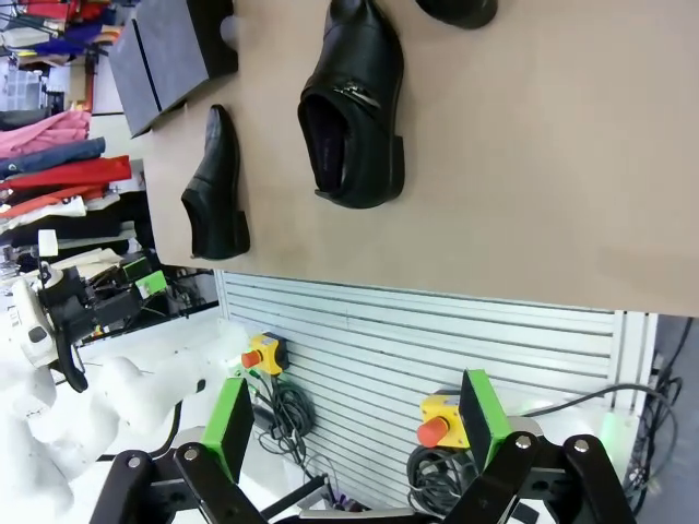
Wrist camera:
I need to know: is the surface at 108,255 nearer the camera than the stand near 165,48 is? no
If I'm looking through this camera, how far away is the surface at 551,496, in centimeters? roughly 8.6 centimeters
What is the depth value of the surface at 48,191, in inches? roughly 59.5 inches
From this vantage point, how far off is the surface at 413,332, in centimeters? roughly 65.3 centimeters
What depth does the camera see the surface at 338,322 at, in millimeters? roughly 782 millimeters
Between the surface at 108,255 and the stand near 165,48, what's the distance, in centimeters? roughly 150.9 centimeters
